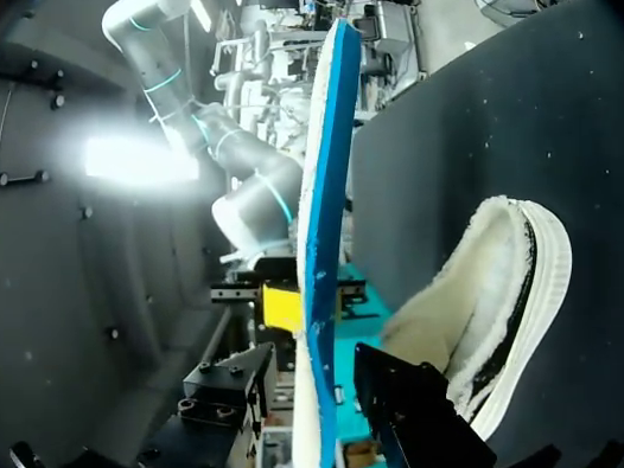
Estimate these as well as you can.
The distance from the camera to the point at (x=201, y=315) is 4.23 m.
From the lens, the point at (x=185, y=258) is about 3.91 m away.
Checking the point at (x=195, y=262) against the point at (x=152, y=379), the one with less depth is the point at (x=152, y=379).
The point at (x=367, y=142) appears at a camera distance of 0.57 m.
